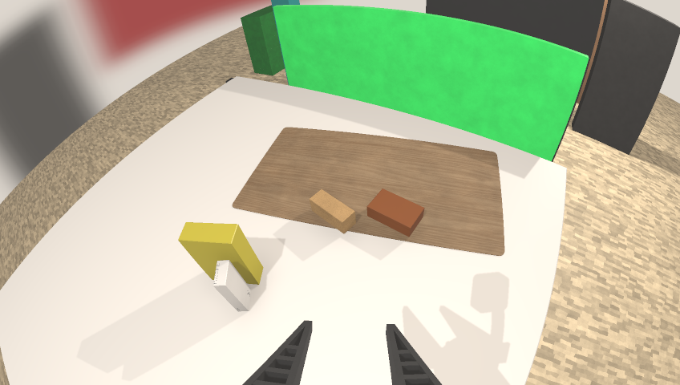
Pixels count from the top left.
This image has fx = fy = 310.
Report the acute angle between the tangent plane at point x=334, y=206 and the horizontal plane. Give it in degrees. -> 0°
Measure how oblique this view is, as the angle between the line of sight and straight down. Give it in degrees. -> 43°
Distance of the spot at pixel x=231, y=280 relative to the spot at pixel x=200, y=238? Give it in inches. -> 2.4 inches
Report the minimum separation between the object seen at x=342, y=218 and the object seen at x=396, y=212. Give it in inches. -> 0.9 inches
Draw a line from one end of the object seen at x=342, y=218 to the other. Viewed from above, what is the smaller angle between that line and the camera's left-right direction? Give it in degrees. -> 44°
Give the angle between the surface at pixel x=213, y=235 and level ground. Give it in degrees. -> 0°
